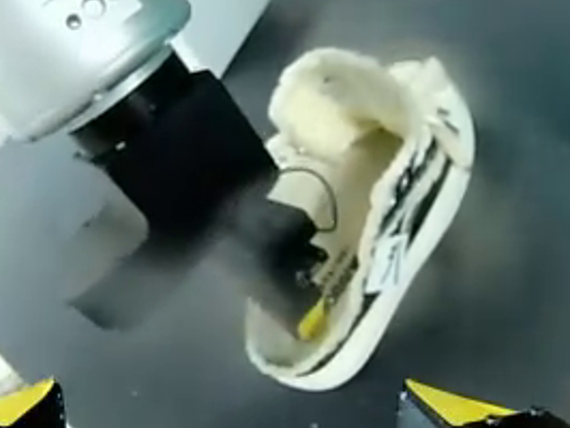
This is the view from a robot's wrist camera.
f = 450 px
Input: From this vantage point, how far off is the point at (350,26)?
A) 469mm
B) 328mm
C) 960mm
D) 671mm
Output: A
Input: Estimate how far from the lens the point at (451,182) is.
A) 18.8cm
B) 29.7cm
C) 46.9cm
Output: B
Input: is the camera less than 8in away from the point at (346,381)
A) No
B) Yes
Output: A
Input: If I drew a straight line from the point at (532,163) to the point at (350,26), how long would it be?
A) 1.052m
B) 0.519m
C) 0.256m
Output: C
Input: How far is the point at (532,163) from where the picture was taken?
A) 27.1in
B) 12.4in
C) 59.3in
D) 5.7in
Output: B
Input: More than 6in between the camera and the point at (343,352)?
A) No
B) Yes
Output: B
